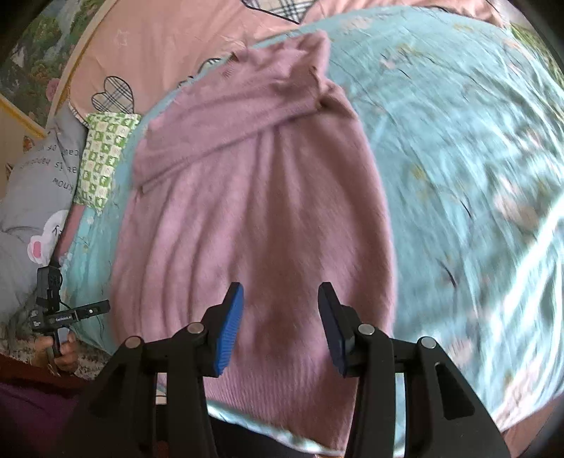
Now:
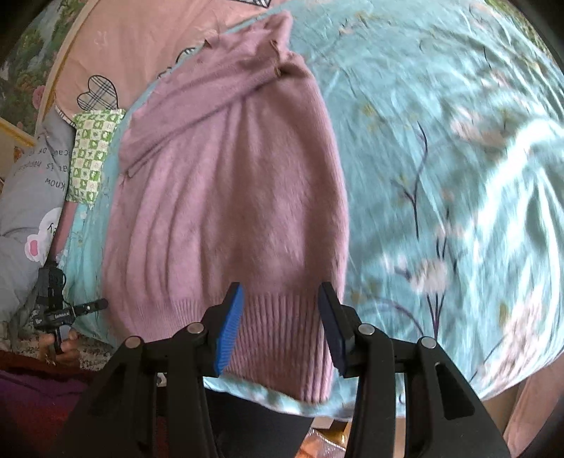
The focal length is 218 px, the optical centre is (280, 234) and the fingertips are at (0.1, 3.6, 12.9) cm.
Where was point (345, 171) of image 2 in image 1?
[395, 245]
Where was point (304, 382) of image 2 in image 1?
[334, 435]
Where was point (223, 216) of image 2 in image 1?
[257, 268]
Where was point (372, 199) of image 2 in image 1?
[418, 278]
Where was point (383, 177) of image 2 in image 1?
[430, 255]
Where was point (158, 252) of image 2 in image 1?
[178, 290]
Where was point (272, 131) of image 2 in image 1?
[314, 179]
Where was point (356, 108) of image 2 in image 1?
[405, 167]
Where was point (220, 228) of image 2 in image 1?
[254, 281]
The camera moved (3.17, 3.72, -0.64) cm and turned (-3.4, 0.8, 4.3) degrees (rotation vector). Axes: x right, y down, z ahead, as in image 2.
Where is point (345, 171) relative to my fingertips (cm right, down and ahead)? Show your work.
Match in image 1: (395, 245)
Lens distortion: large, but it has little effect on this depth
With the camera's turn undone = (395, 245) rotated by (3.4, -0.8, -4.3) degrees = (391, 224)
Parallax in y = 224 - 171 = 53 px
Pixels from centre = 224 - 234 = -10 px
Depth = (focal length * move down - pixels from centre * move ahead) / parallax = (218 * 3.72 - (-10) * (-0.64)) / 53 = (810.96 - 6.4) / 53 = 804.56 / 53 = 15.2 cm
Right of the camera ≈ 4.8 cm
Down from the camera ≈ -4.6 cm
Offset = (right, down, depth) - fingertips = (4.8, -4.6, 15.2) - (0.1, 3.6, 12.9) = (4.7, -8.2, 2.3) cm
Would closing now pinch that exact spot? no
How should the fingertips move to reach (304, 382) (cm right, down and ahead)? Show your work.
Match in image 1: (334, 435)
Lens distortion: too large to triangulate
Depth ≈ 11.9 cm
Right of the camera ≈ 1.6 cm
Down from the camera ≈ 9.8 cm
Offset = (right, down, depth) - fingertips = (1.6, 9.8, 11.9) - (0.1, 3.6, 12.9) = (1.5, 6.2, -1.0) cm
Would closing now pinch that exact spot? no
